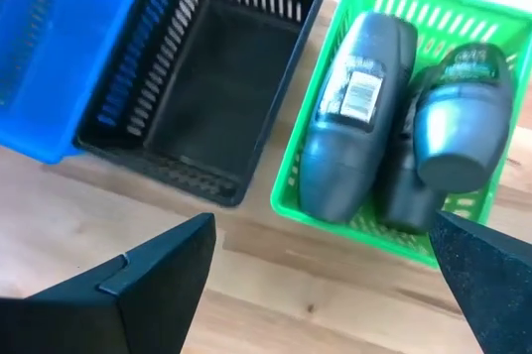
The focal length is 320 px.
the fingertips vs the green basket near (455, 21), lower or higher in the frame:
lower
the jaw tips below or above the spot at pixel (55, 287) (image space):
above
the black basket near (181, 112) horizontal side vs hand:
left
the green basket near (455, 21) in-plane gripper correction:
right by 8.5 cm / up by 7.7 cm
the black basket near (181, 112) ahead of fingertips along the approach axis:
15.2 cm
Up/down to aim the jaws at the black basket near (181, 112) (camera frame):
up
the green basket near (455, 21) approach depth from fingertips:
12.5 cm
